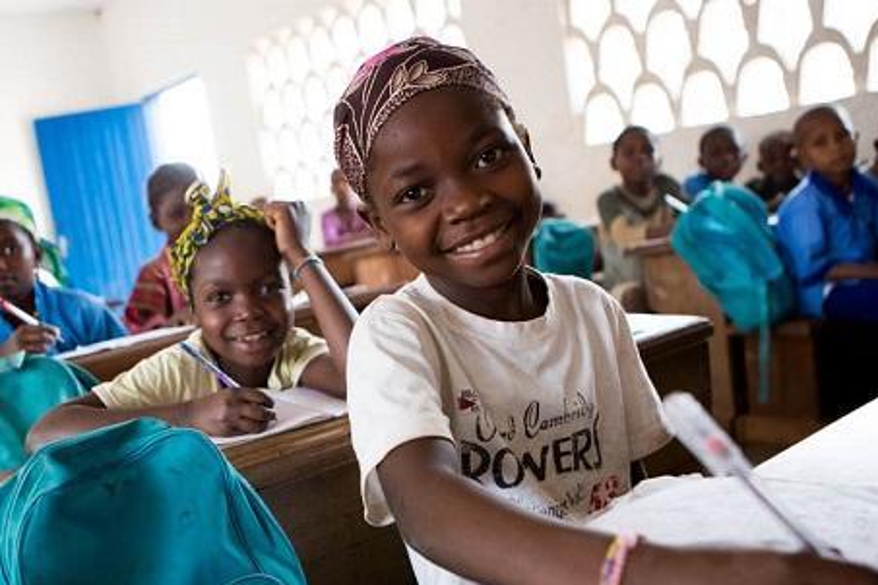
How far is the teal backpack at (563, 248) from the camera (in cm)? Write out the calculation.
Opposite edges: (530, 249), (597, 249)
True size ≈ 25.3 cm
Apparent size = 597 - 530 = 67 px
Focal length ≈ 930 px
Distance from the camera = focal length × true size / apparent size = 930 × 25.3 / 67 = 351.2 cm
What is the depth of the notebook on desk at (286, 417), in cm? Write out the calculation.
Opposite edges: (211, 437), (345, 404)
True size ≈ 20.8 cm
Apparent size = √((345 - 211)² + (437 - 404)²) = 138 px
Distance from the camera = focal length × true size / apparent size = 930 × 20.8 / 138 = 140.2 cm
